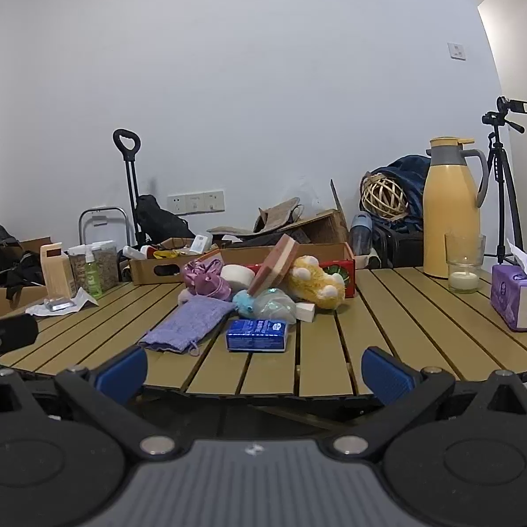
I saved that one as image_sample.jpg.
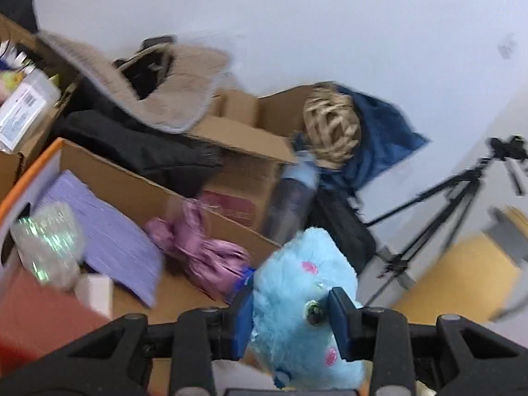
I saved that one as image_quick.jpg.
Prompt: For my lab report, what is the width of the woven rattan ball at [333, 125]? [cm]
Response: Approx. 14.9 cm

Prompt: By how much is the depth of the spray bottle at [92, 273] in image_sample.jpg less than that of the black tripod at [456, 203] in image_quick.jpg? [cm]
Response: 24.6 cm

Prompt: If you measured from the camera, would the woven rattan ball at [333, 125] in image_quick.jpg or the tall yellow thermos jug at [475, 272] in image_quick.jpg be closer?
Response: The tall yellow thermos jug

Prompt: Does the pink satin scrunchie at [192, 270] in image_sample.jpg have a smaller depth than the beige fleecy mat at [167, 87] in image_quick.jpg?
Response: Nope

